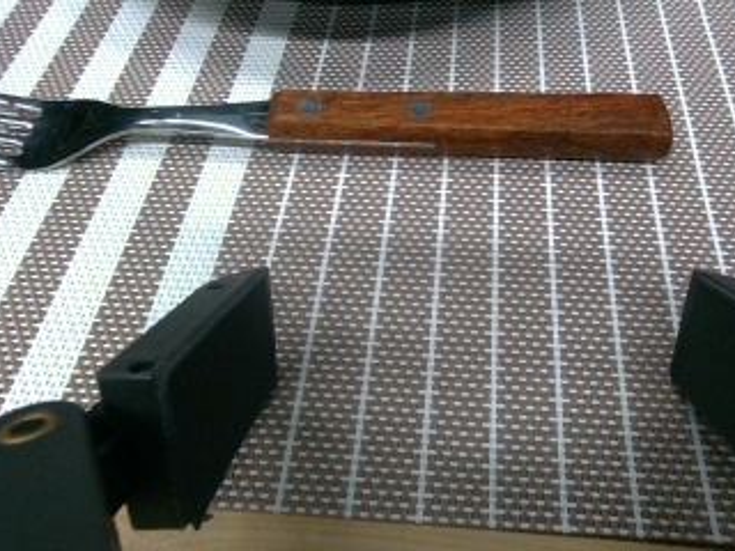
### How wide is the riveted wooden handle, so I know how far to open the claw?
I'd put it at 1.5 centimeters.

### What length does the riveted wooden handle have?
About 9.6 centimeters, I think.

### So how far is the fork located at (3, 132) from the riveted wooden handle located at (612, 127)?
Straight line: 15.5 centimeters.

